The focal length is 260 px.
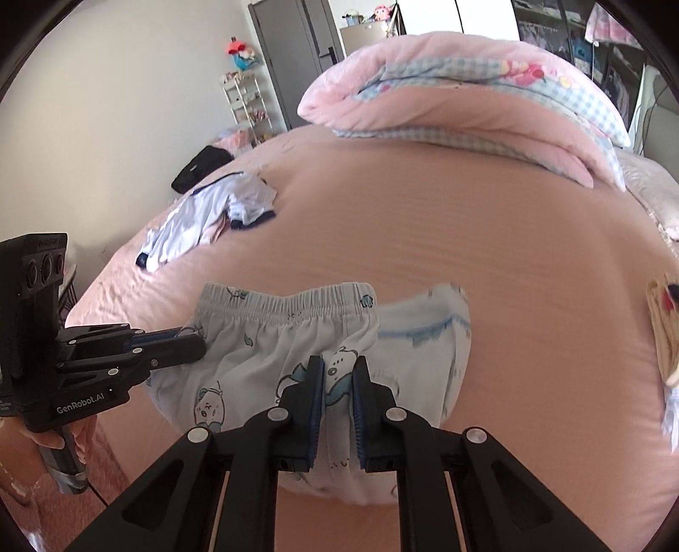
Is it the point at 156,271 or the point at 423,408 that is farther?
the point at 156,271

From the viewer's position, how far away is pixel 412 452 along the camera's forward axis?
6.1 cm

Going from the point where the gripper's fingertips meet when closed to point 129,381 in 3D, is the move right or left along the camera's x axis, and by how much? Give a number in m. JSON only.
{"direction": "left", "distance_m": 0.115}

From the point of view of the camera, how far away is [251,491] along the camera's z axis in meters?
0.047

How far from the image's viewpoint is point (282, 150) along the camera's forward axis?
2.963 ft

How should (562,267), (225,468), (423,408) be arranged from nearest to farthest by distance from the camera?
1. (225,468)
2. (423,408)
3. (562,267)

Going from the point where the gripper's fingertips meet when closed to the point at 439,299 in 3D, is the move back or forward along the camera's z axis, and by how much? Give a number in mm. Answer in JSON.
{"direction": "forward", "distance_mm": 82}

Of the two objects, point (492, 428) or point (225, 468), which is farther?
point (492, 428)

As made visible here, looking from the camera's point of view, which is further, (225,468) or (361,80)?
(361,80)

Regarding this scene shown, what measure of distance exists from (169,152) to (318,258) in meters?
2.201

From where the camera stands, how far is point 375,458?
6.5cm

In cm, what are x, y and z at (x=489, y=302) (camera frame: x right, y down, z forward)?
(16.2, 0.5, 24.8)

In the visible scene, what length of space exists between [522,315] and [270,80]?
3004 mm

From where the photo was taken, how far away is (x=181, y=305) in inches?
14.27

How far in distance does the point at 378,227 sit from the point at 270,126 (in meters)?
2.681

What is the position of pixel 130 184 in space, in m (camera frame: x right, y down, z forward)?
(-1.587, -0.881, 1.449)

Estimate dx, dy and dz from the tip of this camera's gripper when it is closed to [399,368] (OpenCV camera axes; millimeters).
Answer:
(44, 14, 53)

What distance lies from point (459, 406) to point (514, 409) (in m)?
0.051

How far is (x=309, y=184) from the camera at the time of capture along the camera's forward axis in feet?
1.867

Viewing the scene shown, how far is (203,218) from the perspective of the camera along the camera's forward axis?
18.86 inches

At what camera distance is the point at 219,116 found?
73.55 inches

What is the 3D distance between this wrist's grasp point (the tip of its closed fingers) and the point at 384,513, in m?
0.125

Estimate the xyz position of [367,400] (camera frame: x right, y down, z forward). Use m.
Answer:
(0.011, 0.036, 0.089)

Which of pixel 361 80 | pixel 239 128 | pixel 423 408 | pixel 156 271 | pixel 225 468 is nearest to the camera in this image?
pixel 225 468

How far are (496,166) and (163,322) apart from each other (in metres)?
0.737

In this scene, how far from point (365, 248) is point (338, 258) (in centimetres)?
4.0

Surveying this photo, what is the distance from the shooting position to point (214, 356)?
16.2 centimetres
